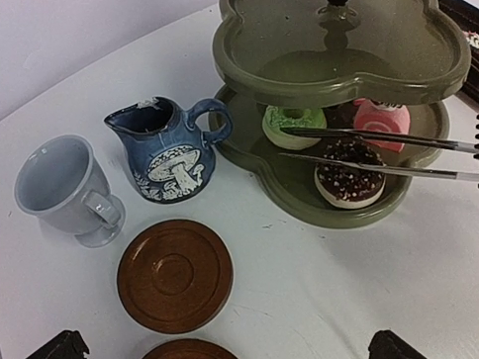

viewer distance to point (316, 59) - 24 centimetres
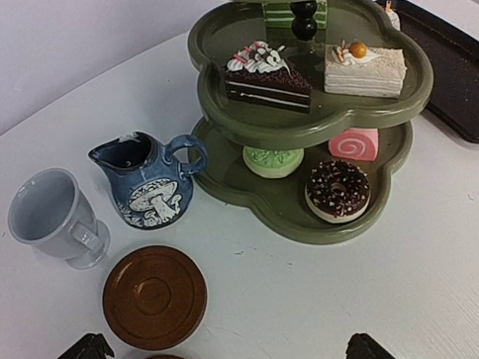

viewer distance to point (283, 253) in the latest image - 33 centimetres
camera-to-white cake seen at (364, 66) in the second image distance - 24 centimetres
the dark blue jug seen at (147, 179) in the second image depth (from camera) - 32 centimetres
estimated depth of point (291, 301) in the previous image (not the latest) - 27 centimetres
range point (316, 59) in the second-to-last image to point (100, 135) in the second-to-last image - 30 centimetres
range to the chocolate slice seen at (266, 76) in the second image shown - 25 centimetres
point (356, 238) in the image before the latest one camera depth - 30 centimetres
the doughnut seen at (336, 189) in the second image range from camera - 33 centimetres
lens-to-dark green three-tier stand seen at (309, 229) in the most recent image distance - 33 centimetres
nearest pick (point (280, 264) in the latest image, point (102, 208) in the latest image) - point (280, 264) in the latest image
